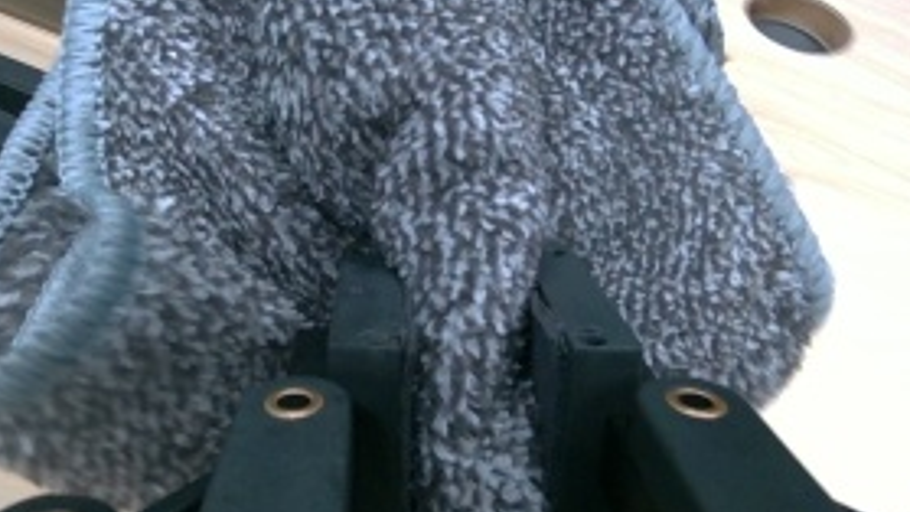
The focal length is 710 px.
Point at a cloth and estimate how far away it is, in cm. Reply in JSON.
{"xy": [419, 99], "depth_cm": 9.1}
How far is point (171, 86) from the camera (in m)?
0.09
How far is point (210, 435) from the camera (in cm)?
9.3
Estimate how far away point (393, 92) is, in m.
0.09
